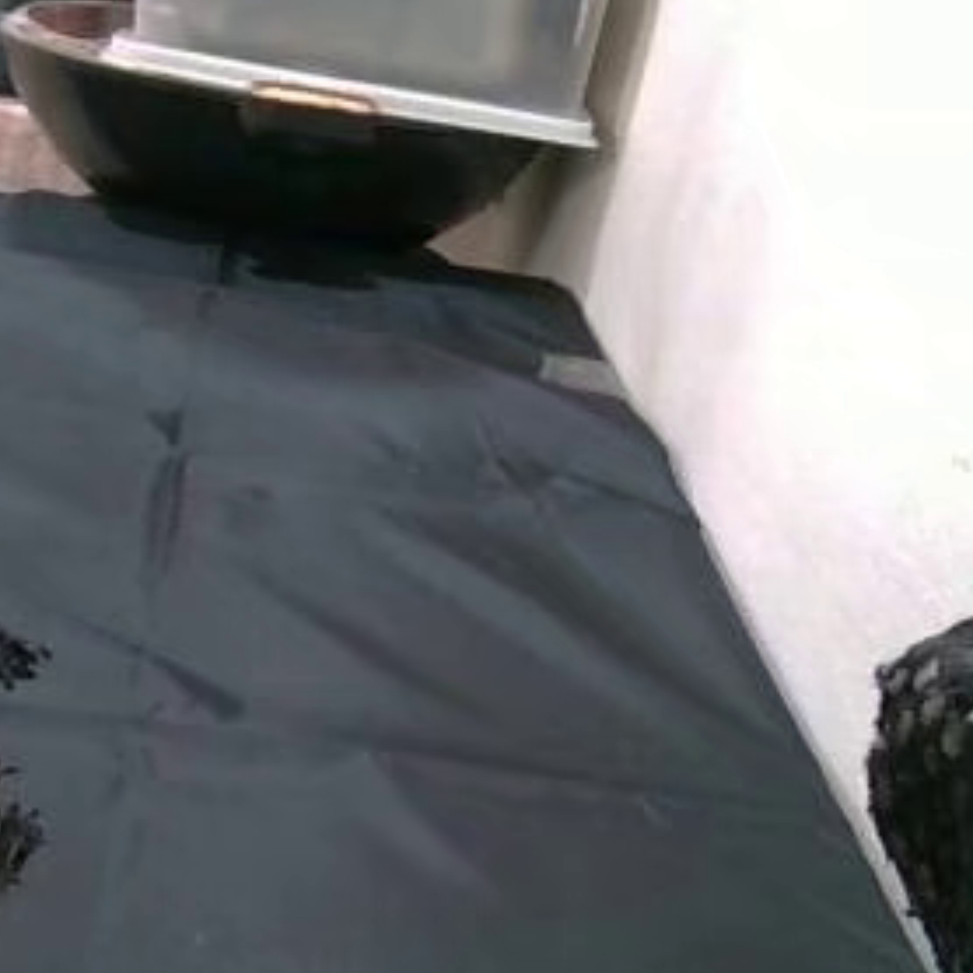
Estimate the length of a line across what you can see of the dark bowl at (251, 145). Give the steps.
True size ≈ 29.7 cm
Opposite edges: (7, 63), (465, 218)
Size in the image = √((465 − 7)² + (218 − 63)²) = 484 px
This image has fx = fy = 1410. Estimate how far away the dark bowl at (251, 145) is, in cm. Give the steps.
Depth = focal length × true size ÷ size in the image = 1410 × 29.7 ÷ 484 = 86.5 cm
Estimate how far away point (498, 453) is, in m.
0.570
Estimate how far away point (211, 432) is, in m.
0.542
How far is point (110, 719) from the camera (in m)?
0.360
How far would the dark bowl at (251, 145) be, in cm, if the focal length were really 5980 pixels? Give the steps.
Depth = focal length × true size ÷ size in the image = 5980 × 29.7 ÷ 484 = 367.0 cm
